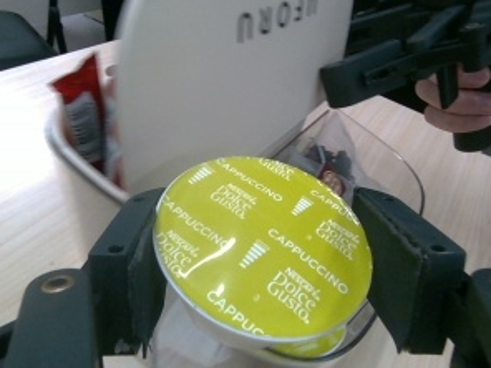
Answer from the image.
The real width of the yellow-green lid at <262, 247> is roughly 0.049 metres.
